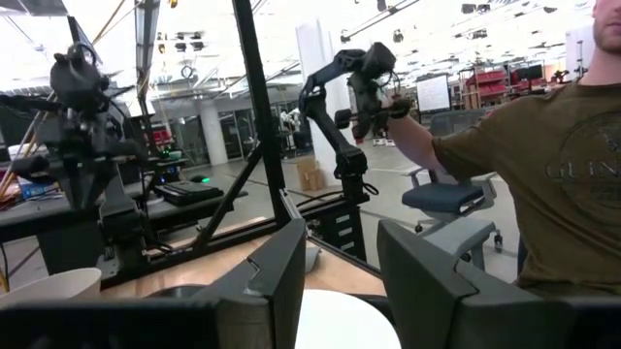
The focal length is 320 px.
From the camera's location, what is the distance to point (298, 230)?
0.09m

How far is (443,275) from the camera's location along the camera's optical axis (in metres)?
0.07

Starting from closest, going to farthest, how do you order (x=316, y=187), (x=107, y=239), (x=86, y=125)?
(x=86, y=125), (x=107, y=239), (x=316, y=187)

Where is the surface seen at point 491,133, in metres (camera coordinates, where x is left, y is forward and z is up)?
(-0.373, 0.654, 0.092)

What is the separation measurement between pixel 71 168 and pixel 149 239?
27.6cm

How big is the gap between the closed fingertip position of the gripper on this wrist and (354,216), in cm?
79.6

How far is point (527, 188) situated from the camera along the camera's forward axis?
2.003 ft

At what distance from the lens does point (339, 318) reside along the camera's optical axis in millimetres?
397

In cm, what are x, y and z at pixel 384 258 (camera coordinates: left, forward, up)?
(-2.2, 9.5, -2.5)

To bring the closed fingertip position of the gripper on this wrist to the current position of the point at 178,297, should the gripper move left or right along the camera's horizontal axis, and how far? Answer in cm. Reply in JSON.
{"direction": "left", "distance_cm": 23.8}

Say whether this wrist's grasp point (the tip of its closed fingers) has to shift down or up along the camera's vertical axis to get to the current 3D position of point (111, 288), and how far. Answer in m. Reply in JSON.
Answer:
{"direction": "down", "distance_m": 0.208}

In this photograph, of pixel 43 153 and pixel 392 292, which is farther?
pixel 43 153

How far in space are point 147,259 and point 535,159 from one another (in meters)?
0.81

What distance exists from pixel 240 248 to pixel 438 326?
70.6 cm

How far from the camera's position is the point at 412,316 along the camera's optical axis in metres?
0.08

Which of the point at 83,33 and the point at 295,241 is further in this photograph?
the point at 83,33

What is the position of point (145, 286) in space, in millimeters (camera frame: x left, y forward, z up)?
(334, 618, -217)

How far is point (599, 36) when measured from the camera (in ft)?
1.68

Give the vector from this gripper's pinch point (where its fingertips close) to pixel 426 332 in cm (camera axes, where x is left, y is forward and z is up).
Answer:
(-1.5, -4.0, -1.6)

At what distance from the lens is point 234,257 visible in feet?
2.25

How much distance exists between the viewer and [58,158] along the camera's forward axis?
0.48 m

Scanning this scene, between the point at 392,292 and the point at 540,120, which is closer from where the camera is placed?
the point at 392,292

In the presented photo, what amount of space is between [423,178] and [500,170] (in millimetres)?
2068

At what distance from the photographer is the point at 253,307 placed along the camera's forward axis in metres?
0.05

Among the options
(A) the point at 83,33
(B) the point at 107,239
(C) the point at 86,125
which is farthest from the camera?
(A) the point at 83,33

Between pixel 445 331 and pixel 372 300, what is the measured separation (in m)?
0.40

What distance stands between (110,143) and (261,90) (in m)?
0.33
